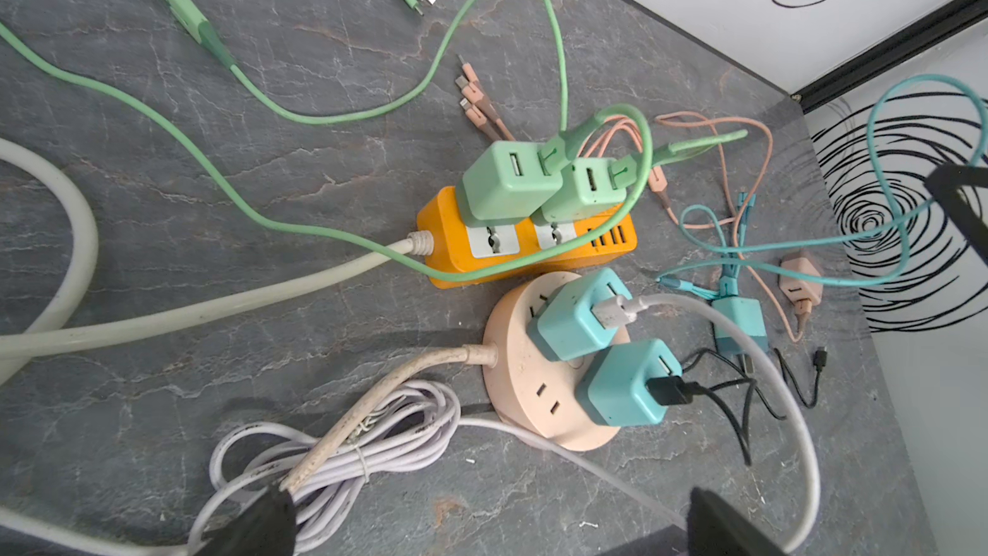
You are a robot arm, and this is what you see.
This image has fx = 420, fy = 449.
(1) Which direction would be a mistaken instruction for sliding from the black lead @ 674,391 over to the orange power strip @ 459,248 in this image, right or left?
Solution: Right.
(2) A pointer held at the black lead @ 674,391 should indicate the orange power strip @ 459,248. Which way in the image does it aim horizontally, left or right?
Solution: Left.
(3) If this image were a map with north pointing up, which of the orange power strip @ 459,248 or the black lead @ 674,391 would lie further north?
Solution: The orange power strip.
